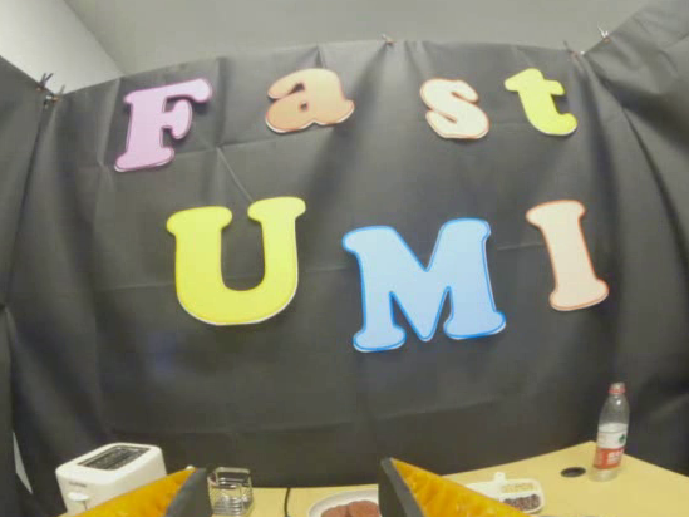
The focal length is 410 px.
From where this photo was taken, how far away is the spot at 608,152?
Close to 996 mm.

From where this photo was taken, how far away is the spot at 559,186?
Close to 1000 mm.

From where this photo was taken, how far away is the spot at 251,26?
Close to 2027 mm.

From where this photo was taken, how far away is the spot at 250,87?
Close to 1096 mm.

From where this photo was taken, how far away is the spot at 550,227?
Close to 967 mm.

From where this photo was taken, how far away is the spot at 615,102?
Close to 1031 mm.

